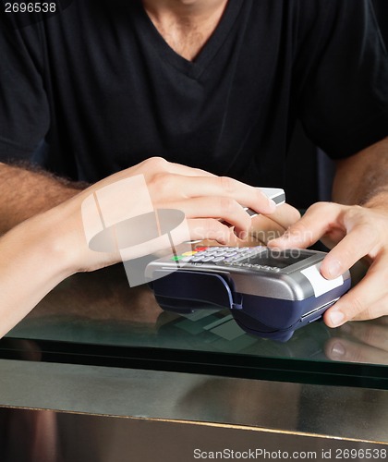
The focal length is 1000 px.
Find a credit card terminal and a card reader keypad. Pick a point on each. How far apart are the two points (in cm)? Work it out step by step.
Credit card terminal: at (249, 286), depth ≈ 81.0 cm
Card reader keypad: at (225, 257), depth ≈ 86.9 cm
Offset in the image plane ≈ 2.8 cm
Depth offset = 86.9 - 81.0 = 5.9 cm
Straight-line distance = √(offset in the image plane² + depth offset²) = √(2.8² + 5.9²) = 6.5 cm
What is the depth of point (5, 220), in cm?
114.0
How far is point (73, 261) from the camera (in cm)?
87.4
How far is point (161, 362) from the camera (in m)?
0.787
